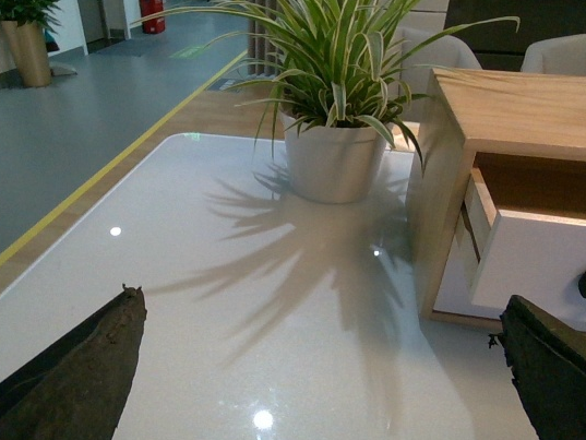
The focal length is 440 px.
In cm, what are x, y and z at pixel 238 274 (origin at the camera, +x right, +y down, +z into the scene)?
(-6.7, 6.7, 53.6)

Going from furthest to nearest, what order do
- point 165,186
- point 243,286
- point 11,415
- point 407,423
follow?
point 165,186
point 243,286
point 407,423
point 11,415

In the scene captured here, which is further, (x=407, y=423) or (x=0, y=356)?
(x=0, y=356)

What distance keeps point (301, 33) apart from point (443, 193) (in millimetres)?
305

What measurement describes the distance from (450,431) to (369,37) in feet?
1.36

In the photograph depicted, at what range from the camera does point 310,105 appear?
0.62 meters

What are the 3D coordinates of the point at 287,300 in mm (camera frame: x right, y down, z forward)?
(-6, 92, 497)

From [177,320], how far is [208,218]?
0.682ft

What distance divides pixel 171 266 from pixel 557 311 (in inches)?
16.18

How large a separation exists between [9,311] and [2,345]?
5.1 cm

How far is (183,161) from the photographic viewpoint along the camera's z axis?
808mm

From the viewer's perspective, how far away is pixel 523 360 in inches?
3.61

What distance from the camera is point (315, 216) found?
65.7cm

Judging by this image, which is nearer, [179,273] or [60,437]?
[60,437]

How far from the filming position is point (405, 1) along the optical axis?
1.765 feet

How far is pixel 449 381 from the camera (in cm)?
40.8

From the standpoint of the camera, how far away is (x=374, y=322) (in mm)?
470

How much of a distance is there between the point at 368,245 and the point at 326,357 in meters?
0.21

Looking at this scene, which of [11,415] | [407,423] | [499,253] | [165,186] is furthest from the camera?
[165,186]

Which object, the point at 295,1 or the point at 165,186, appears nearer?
the point at 295,1

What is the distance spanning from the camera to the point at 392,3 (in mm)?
542

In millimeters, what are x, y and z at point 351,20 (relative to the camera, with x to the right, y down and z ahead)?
(71, -242, 526)

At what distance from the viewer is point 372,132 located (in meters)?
0.61
